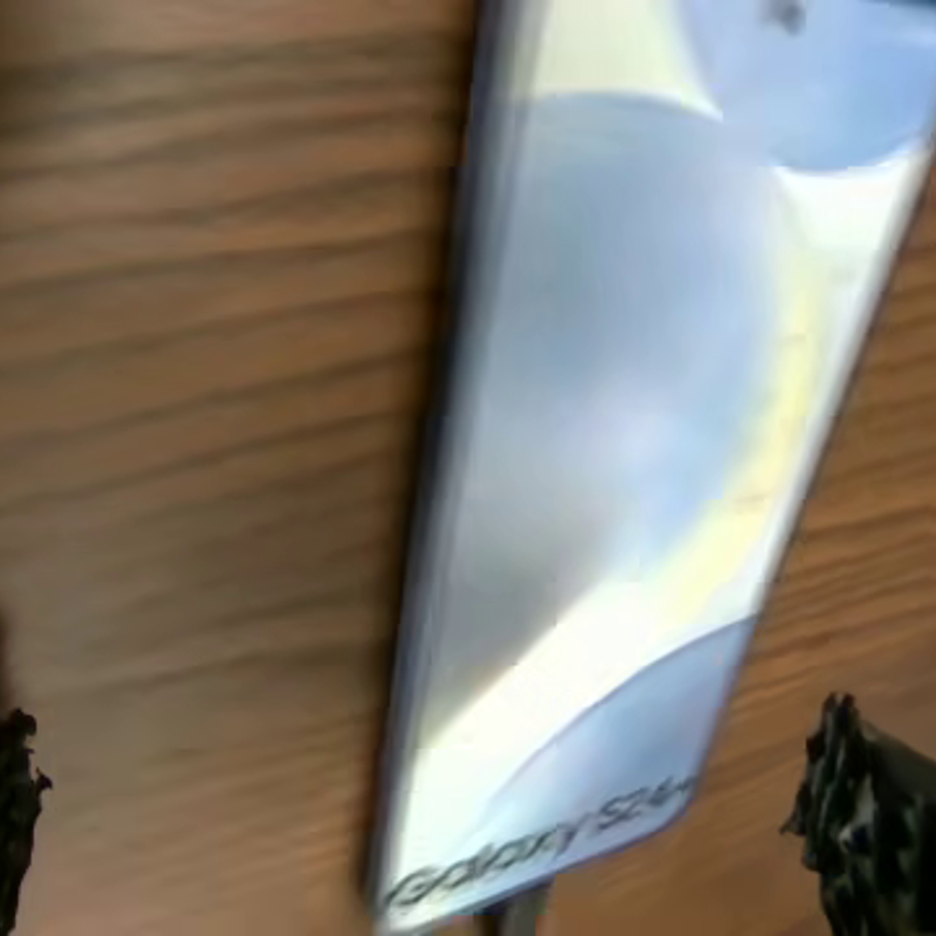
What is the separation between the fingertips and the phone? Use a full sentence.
The gap between the jaw tips and the phone is about 3.3 inches.
